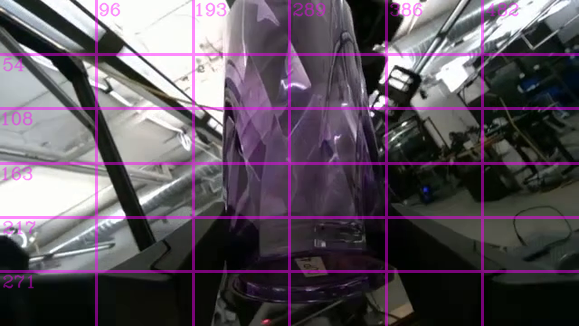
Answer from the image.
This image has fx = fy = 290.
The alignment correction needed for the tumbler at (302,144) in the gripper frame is 0.5 cm left and 2.9 cm up.
